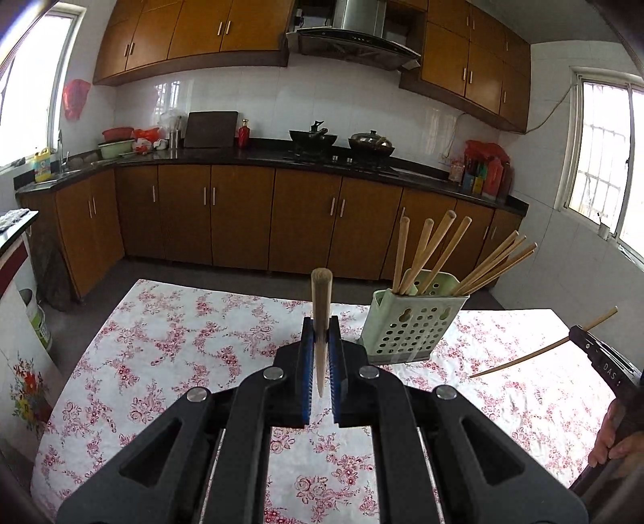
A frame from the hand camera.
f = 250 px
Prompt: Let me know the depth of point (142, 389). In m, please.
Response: Approx. 0.23 meters

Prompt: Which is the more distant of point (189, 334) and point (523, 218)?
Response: Point (523, 218)

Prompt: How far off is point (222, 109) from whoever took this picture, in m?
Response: Approx. 1.54 meters

